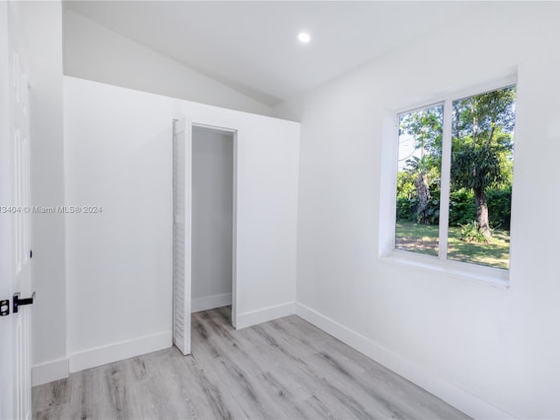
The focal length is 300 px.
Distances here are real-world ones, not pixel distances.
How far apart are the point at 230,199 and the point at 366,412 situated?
8.84 feet

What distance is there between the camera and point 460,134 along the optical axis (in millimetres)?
2109

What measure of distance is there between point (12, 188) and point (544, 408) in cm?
277

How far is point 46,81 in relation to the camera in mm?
2177

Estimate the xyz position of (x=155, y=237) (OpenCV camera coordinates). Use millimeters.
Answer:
(-1082, 236, 2640)

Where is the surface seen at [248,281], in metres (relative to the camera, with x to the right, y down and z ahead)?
(-0.33, 0.76, 3.20)

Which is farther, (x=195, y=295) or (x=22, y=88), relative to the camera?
(x=195, y=295)

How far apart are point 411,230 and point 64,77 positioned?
294 centimetres

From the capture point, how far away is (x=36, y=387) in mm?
2147

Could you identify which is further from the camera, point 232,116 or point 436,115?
point 232,116

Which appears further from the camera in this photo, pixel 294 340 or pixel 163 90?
pixel 163 90

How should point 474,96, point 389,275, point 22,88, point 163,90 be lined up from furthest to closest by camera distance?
point 163,90
point 389,275
point 474,96
point 22,88

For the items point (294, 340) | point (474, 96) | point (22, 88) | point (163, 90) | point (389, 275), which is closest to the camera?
point (22, 88)

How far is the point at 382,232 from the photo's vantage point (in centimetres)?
254

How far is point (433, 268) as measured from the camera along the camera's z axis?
2139 millimetres

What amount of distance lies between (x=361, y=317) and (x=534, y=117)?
6.43ft

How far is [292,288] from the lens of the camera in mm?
3518

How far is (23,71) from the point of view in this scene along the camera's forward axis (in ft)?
5.40

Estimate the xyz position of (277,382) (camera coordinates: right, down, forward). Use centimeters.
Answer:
(-2, 129, 225)

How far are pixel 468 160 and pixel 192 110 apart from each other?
2.32 m

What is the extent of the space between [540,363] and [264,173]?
2.61 m

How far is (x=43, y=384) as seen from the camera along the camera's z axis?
2197 mm

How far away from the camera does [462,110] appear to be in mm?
2093
